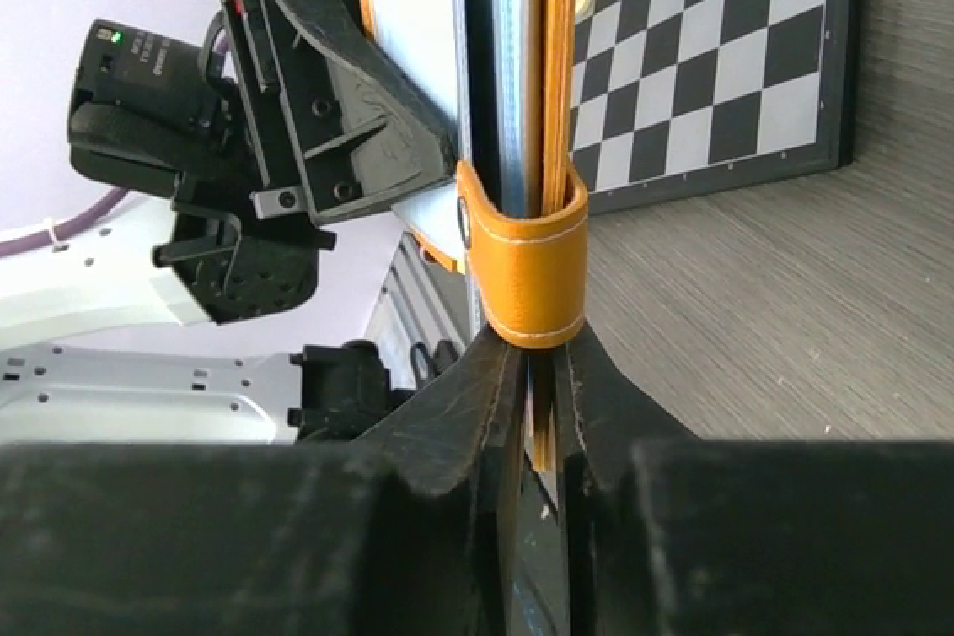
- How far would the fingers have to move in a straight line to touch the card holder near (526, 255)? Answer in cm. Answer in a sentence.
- The gap between the jaw tips and the card holder near (526, 255) is about 4.7 cm.
